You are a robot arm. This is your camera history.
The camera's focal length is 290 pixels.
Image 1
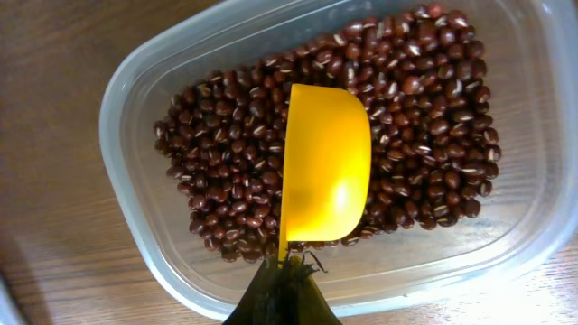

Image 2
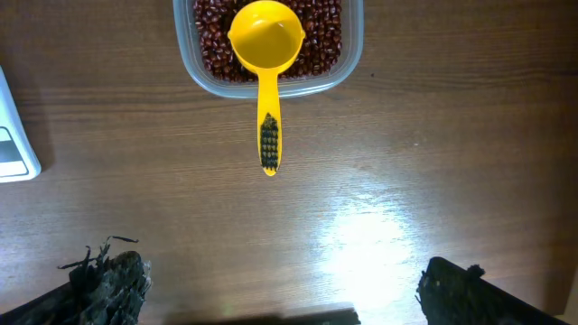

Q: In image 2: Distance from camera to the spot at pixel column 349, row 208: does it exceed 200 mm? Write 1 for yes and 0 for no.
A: 1
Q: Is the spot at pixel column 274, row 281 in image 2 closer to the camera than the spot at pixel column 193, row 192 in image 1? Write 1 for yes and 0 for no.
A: 0
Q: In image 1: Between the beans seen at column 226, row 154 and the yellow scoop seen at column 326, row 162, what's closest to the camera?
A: the yellow scoop
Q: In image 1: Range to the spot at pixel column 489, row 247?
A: about 169 mm
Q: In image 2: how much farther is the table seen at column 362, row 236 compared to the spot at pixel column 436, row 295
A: about 315 mm
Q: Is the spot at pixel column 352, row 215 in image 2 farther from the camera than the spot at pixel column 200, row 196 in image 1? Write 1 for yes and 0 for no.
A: 1
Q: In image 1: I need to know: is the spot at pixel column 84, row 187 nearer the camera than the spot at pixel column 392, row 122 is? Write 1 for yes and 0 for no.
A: 0
